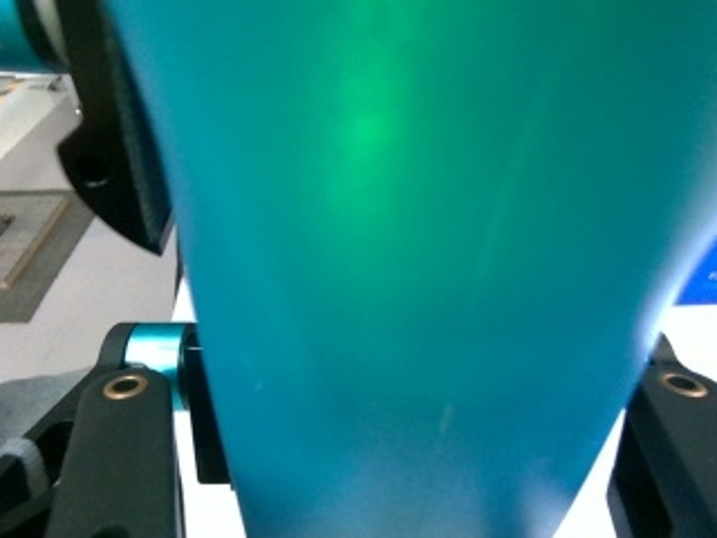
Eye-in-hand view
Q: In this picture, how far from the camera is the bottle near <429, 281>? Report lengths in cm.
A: 4.7
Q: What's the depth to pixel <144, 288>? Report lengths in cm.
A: 125.0
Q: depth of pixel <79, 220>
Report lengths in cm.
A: 146.3
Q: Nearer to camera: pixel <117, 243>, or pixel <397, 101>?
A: pixel <397, 101>
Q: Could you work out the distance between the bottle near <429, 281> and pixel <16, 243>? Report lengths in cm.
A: 164.9
